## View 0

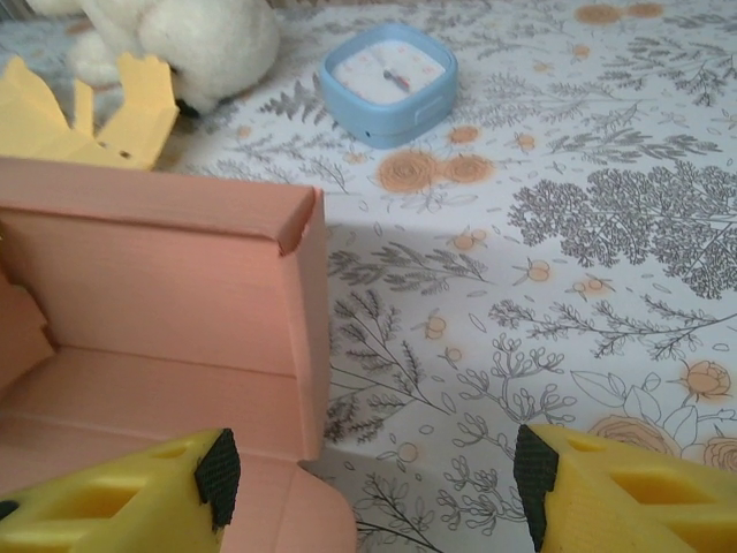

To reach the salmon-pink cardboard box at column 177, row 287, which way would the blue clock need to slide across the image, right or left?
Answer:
left
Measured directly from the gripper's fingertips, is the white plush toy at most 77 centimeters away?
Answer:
yes
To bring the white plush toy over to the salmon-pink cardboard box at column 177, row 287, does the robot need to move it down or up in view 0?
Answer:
down
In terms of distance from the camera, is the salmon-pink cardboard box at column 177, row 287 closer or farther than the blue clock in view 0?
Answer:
closer
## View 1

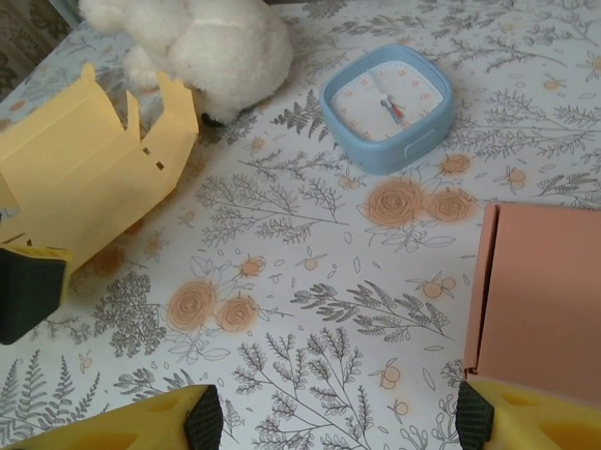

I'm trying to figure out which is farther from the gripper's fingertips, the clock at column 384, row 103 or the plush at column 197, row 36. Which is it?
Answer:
plush
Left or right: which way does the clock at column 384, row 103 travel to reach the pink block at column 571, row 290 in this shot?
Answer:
right
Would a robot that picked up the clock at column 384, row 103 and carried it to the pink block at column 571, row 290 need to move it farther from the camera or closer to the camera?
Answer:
closer
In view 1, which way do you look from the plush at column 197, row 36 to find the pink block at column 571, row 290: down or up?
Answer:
down
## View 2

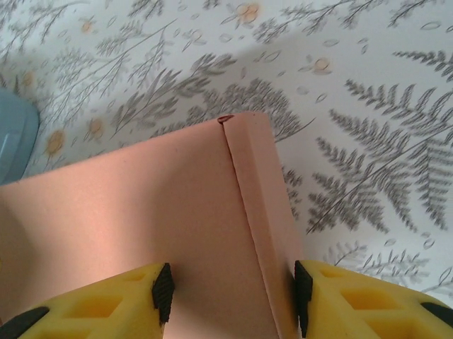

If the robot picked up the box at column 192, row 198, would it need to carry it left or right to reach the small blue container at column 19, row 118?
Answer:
left
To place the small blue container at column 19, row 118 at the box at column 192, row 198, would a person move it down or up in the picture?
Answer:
down
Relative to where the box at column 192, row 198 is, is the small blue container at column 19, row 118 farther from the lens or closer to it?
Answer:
farther
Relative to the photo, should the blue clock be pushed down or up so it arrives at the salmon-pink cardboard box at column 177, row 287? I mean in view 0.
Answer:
down
